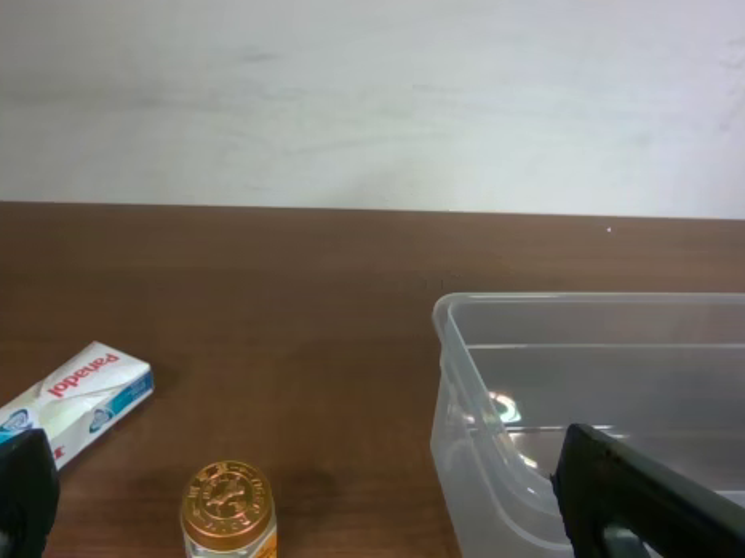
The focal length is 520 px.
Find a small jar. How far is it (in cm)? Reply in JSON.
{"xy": [231, 528], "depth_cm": 21.4}
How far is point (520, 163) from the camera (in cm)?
62.9
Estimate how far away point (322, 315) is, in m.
0.44
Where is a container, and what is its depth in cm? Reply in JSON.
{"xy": [685, 371], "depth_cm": 31.4}
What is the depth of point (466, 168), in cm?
63.0
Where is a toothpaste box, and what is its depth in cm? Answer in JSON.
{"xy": [95, 389], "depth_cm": 31.2}
